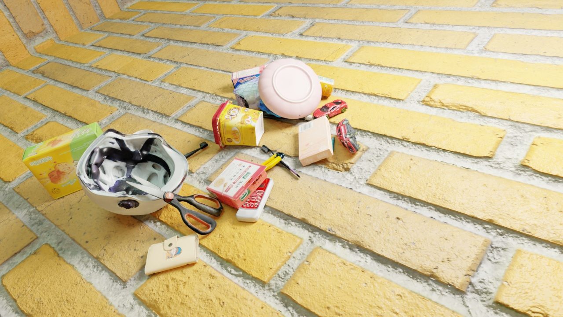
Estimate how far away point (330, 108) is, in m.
1.156
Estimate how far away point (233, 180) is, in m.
0.948
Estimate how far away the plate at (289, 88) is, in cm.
116.5
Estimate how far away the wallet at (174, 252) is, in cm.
88.9
